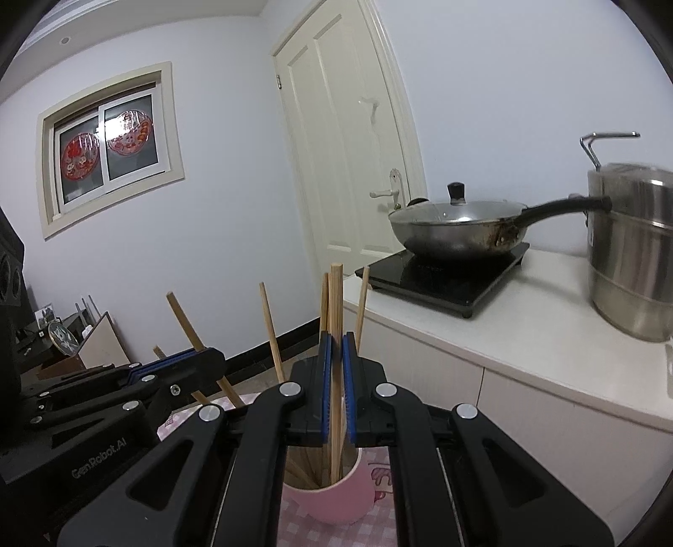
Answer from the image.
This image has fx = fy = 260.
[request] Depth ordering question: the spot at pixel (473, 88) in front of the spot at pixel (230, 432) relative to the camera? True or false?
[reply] false
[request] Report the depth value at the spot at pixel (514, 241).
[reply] 37.8 cm
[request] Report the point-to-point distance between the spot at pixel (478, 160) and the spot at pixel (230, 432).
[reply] 80.5 cm
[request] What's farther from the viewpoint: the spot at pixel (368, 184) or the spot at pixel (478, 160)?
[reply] the spot at pixel (368, 184)
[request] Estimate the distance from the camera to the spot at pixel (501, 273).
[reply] 39.4 cm
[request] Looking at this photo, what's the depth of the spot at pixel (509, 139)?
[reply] 51.1 cm
